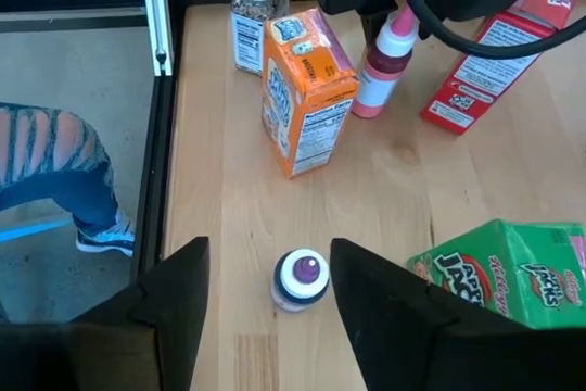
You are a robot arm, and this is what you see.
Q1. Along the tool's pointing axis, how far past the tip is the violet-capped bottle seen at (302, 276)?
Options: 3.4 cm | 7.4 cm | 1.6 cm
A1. 7.4 cm

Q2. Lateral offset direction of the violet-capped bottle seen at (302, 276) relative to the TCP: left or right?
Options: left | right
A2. right

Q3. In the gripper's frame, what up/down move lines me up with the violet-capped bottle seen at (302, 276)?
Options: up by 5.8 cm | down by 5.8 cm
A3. down by 5.8 cm

